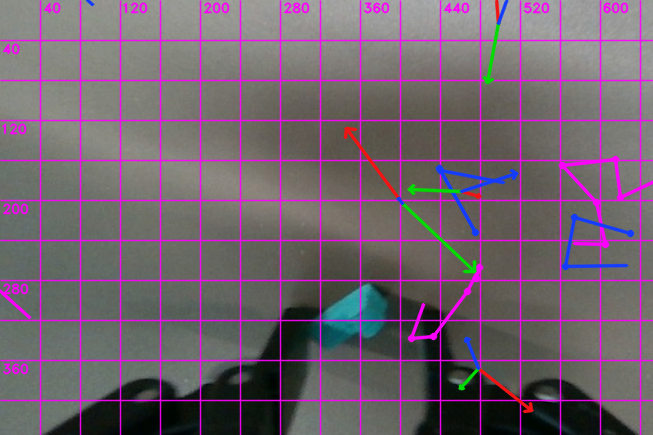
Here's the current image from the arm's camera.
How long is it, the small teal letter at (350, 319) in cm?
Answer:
2.5 cm.
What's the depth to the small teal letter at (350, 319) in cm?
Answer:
Roughly 14.3 cm.
